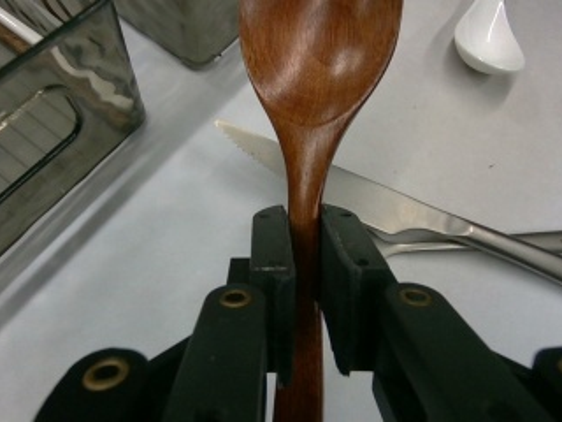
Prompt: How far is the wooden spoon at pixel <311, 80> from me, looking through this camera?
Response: ~8.0 centimeters

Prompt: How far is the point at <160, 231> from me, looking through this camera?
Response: ~17.7 centimeters

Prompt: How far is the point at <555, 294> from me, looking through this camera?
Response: ~19.5 centimeters

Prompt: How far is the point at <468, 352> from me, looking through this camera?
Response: ~5.4 centimeters

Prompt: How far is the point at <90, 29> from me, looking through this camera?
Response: ~12.5 centimeters

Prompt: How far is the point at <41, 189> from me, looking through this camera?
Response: ~15.3 centimeters

